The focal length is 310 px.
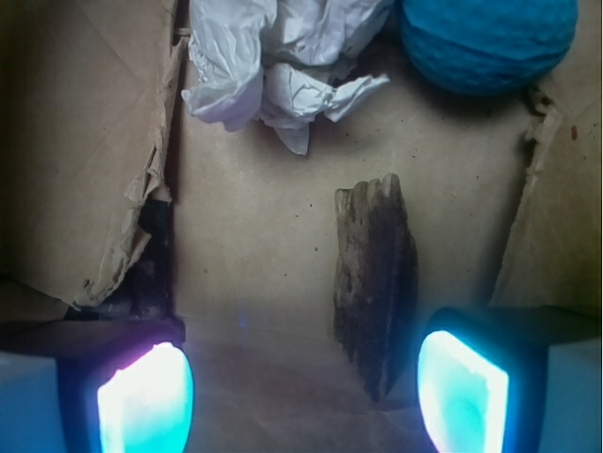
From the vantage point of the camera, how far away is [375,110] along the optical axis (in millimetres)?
89

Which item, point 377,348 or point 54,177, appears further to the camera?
point 54,177

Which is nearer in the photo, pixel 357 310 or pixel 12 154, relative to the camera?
pixel 357 310

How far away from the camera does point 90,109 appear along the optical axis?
0.341 ft

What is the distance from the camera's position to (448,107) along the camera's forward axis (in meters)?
0.08

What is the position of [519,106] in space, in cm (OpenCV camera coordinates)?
(6.4, -3.4, 7.9)

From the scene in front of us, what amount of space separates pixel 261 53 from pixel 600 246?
0.327 ft

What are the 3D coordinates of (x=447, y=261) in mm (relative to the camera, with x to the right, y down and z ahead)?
(48, 9, 91)

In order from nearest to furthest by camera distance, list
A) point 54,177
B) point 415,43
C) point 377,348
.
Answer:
1. point 415,43
2. point 377,348
3. point 54,177

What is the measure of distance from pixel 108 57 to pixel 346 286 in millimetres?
108

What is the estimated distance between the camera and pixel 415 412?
0.09 meters

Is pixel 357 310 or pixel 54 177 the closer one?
pixel 357 310

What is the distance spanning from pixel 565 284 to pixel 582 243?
0.039ft

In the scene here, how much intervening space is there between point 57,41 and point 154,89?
4.9 centimetres

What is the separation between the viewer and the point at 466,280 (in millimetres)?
90

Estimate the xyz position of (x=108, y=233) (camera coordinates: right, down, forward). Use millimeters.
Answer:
(-61, 1, 104)

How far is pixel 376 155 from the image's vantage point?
9.1 centimetres

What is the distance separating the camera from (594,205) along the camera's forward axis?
75 millimetres

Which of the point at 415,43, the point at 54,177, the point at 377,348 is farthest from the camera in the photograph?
the point at 54,177

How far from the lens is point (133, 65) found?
0.320 ft

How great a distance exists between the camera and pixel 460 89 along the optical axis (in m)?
0.07

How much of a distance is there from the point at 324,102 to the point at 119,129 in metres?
0.07

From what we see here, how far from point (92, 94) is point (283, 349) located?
0.11 m
